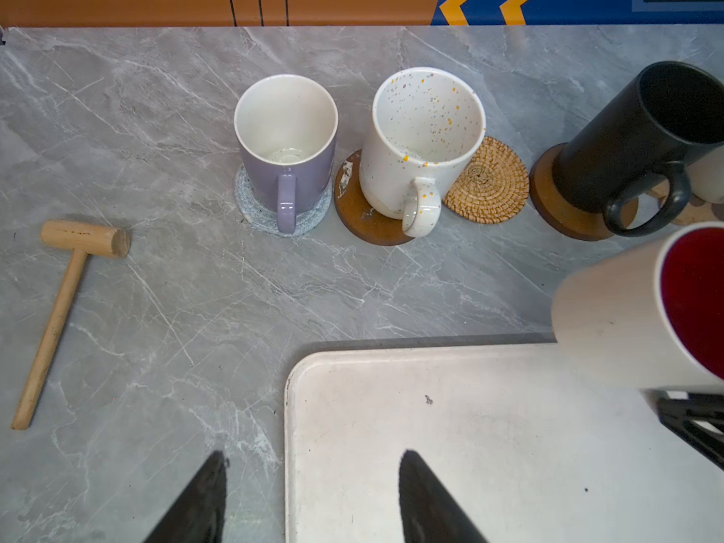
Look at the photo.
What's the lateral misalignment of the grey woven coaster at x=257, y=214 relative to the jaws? 60 mm to the left
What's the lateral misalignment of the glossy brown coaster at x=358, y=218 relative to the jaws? 44 mm to the right
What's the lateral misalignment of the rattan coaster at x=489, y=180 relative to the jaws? 192 mm to the right
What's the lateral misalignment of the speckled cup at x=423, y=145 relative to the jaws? 111 mm to the right
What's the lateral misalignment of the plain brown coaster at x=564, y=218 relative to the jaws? 260 mm to the right
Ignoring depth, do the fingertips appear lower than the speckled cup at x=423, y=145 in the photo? yes
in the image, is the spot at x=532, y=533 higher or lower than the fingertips lower
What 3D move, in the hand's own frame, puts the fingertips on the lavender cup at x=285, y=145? 32 mm to the left / 55 mm up / 310 mm forward
